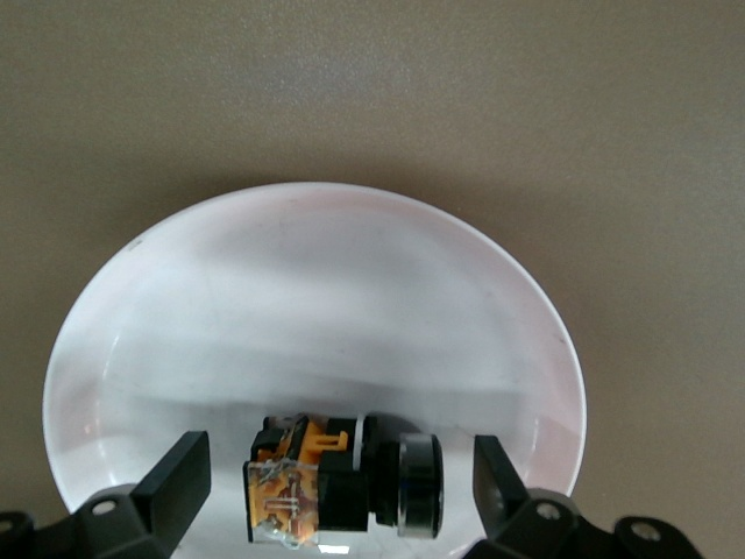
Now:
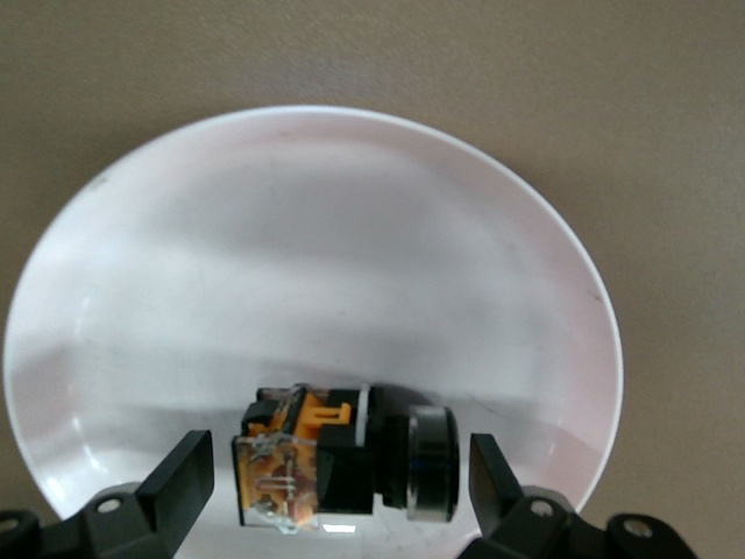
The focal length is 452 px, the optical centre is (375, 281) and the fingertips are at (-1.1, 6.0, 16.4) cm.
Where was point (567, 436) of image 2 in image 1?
[541, 459]
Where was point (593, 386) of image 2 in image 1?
[561, 414]
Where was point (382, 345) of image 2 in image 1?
[376, 379]
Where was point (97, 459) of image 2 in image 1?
[116, 469]
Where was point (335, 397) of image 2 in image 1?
[334, 425]
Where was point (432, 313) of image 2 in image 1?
[420, 352]
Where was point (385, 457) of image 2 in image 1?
[378, 480]
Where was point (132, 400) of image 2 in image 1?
[151, 415]
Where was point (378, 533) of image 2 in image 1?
[372, 549]
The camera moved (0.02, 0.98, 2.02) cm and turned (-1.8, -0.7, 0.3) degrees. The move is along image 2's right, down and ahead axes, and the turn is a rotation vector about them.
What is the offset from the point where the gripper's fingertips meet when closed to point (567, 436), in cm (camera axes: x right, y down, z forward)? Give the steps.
Same point in image 1: (541, 459)
Lens distortion: small
Corrected for the turn = (541, 459) rotated by (1.8, 0.7, -0.3) degrees = (546, 443)
Disparity in x = 546 - 567 = -21 px
Pixels from centre = 546 - 375 = 171 px
Depth = (focal length × move right - pixels from centre × move ahead) / disparity = (452 × 0.02 - 171 × 2.02) / (-21) = (9.04 - 345.42) / (-21) = -336.38 / (-21) = 16.0 cm
Right of the camera = (x - centre x) × depth / focal length = (567 - 375) × 16.0 / 452 = 6.8 cm
Down from the camera = (y - centre y) × depth / focal length = (436 - 281) × 16.0 / 452 = 5.5 cm
Offset = (right, down, depth) - fingertips = (6.8, 5.5, 16.0) - (-1.1, 6.0, 16.4) = (7.9, -0.5, -0.4) cm
Would the fingertips close on that exact spot? no
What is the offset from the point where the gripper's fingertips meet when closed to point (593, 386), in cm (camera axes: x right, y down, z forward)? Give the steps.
Same point in image 1: (561, 414)
Lens distortion: small
Corrected for the turn = (561, 414) rotated by (1.8, 0.7, -0.3) degrees = (566, 398)
Disparity in x = 566 - 593 = -27 px
Pixels from centre = 566 - 375 = 191 px
Depth = (focal length × move right - pixels from centre × move ahead) / disparity = (452 × 0.02 - 191 × 2.02) / (-27) = (9.04 - 385.82) / (-27) = -376.78 / (-27) = 14.0 cm
Right of the camera = (x - centre x) × depth / focal length = (593 - 375) × 14.0 / 452 = 6.8 cm
Down from the camera = (y - centre y) × depth / focal length = (386 - 281) × 14.0 / 452 = 3.3 cm
Offset = (right, down, depth) - fingertips = (6.8, 3.3, 14.0) - (-1.1, 6.0, 16.4) = (7.9, -2.7, -2.4) cm
Would the fingertips close on that exact spot? no
